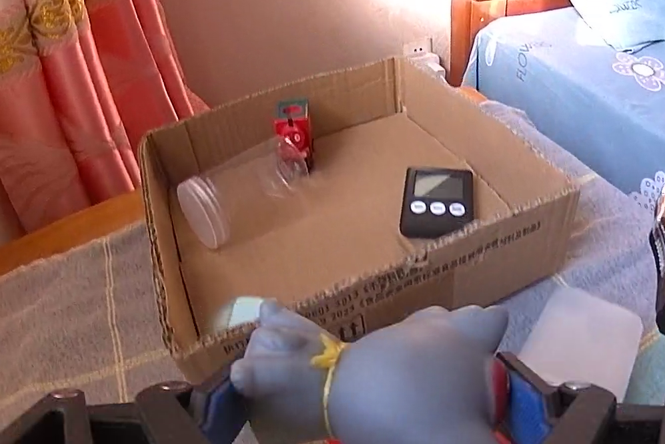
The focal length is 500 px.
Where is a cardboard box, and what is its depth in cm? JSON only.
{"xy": [340, 262], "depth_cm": 33.9}
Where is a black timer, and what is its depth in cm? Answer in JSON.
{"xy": [436, 205], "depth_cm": 35.4}
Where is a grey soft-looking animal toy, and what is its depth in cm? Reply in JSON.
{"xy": [410, 398], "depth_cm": 10.9}
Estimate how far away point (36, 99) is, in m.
0.41
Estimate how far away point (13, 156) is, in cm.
42.9
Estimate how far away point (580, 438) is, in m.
0.07
